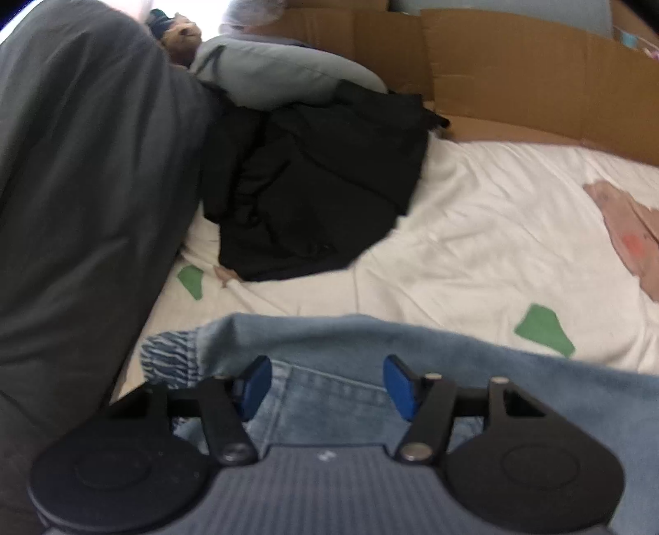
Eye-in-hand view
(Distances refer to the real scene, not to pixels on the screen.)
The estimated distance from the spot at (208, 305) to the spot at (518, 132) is 56 cm.
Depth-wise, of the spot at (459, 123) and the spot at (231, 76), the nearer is the spot at (231, 76).
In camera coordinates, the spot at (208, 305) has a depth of 32 cm.
